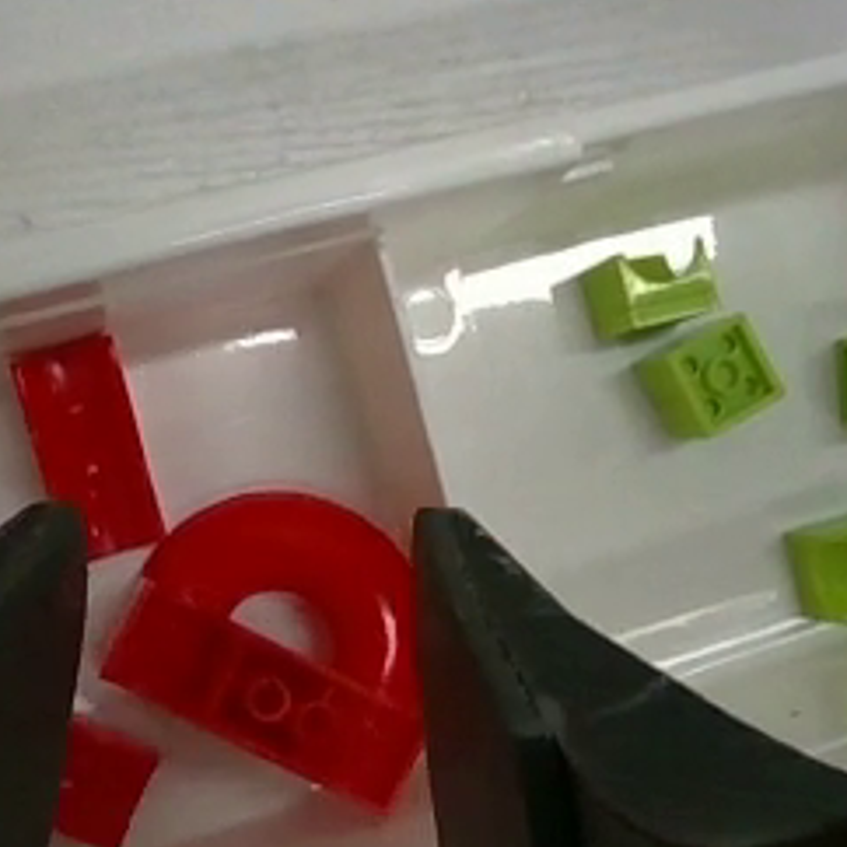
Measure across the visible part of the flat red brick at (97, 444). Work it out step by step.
Real size ≈ 1.6 cm
Edges: (36, 461), (141, 433)
Apparent size = √((141 - 36)² + (461 - 433)²) = 109 px
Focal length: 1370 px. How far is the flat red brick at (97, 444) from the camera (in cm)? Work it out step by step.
Depth = focal length · real size / apparent size = 1370 · 1.6 / 109 = 20.1 cm
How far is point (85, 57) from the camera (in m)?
0.229
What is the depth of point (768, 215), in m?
0.246
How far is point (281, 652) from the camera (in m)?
0.203
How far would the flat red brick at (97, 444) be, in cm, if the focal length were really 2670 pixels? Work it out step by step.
Depth = focal length · real size / apparent size = 2670 · 1.6 / 109 = 39.2 cm
